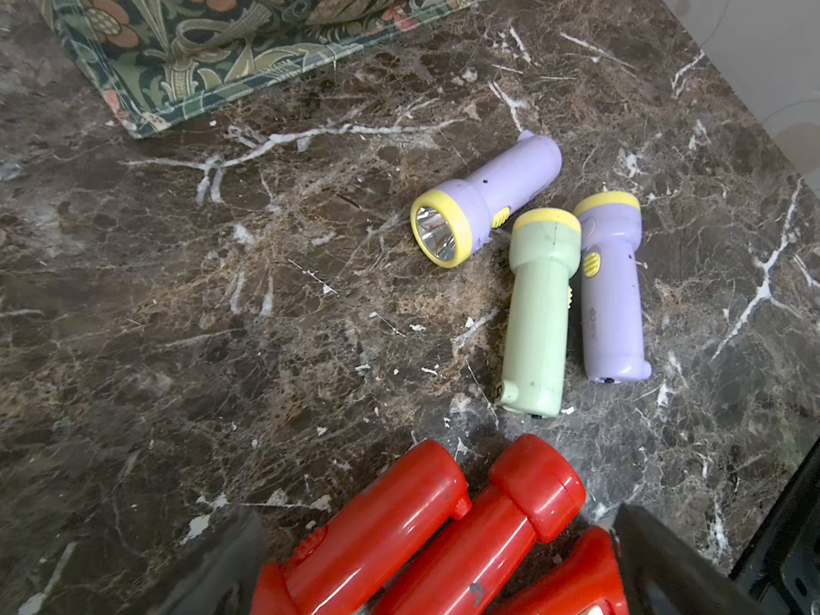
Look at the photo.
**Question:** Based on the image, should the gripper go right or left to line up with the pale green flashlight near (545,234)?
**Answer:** Right

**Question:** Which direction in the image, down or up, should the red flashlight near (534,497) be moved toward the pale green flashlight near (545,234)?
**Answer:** Up

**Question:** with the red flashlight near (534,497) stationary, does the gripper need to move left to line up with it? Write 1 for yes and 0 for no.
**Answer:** 0

